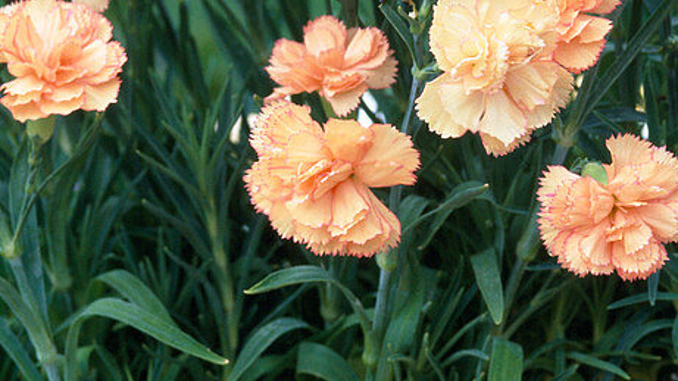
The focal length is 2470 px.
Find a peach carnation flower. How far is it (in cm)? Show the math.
Location: (327, 178)
Edges: (252, 139), (399, 221)
Apparent size = sqrt((399 - 252)**2 + (221 - 139)**2) = 168 px
Actual size ~ 4.7 cm
Distance = focal length * actual size / apparent size = 2470 * 4.7 / 168 = 69.1 cm
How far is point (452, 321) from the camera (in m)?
0.80
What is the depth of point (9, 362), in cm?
81.0
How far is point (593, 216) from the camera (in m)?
0.69
